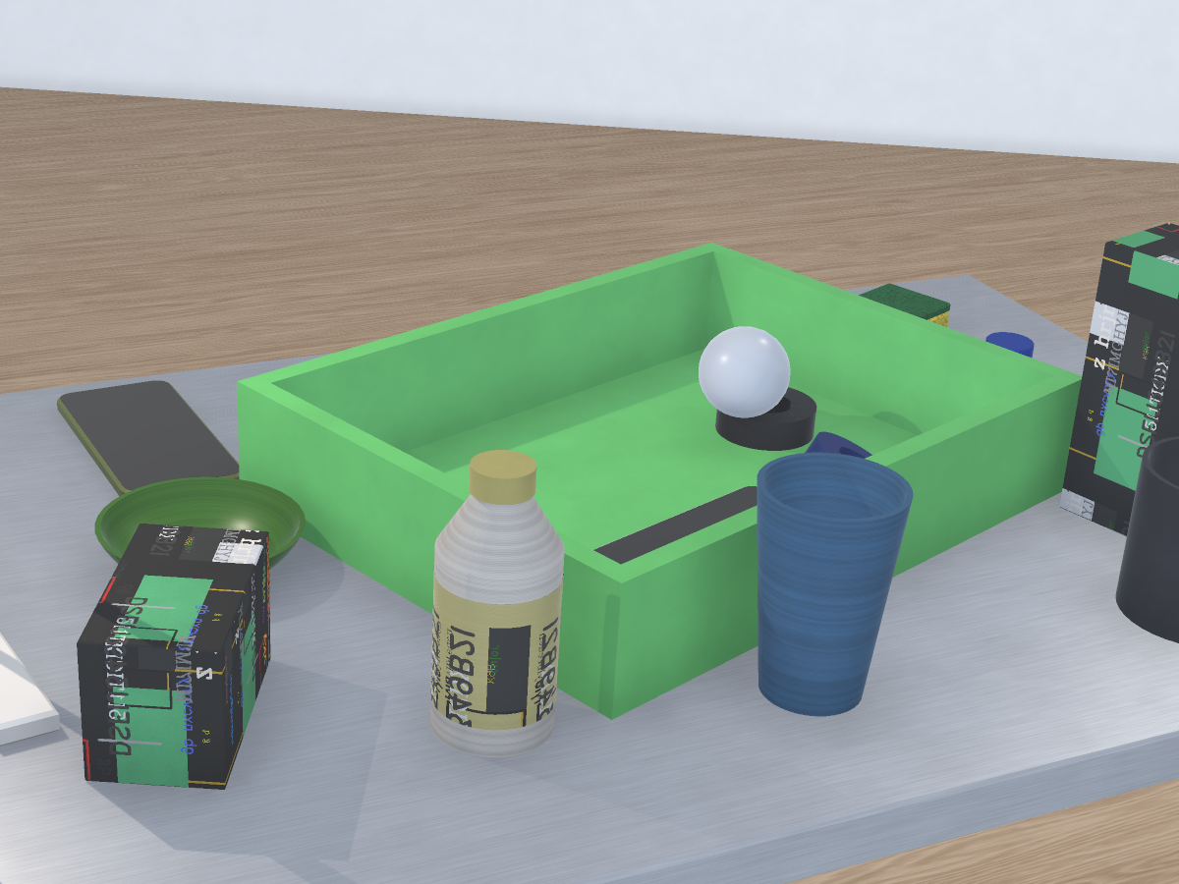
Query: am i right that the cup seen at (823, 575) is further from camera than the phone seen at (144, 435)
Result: No
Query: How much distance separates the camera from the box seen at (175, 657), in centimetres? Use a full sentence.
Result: The box seen at (175, 657) is at a depth of 85 centimetres.
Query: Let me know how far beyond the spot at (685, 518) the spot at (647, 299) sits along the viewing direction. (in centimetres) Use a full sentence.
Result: Behind the spot at (685, 518), at a greater camera distance, sits the spot at (647, 299), by 19 centimetres.
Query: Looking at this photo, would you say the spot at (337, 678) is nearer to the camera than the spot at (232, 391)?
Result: Yes
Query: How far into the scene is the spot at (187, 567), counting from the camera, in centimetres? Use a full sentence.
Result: The range from the camera to the spot at (187, 567) is 92 centimetres.
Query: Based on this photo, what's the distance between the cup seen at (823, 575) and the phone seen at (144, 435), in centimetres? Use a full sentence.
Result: The distance from the cup seen at (823, 575) to the phone seen at (144, 435) is 47 centimetres.
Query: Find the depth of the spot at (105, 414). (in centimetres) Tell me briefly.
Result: The camera depth at the spot at (105, 414) is 121 centimetres.
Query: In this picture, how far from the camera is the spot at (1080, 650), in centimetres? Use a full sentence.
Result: The spot at (1080, 650) lies at roughly 104 centimetres from the camera.
